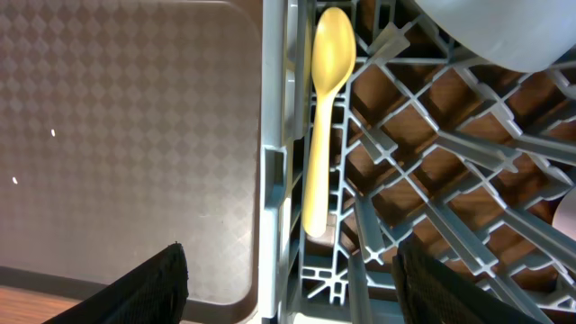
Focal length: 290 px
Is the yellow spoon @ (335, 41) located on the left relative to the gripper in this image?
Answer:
No.
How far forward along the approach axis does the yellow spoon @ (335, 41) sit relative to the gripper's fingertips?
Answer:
Roughly 5.1 inches.
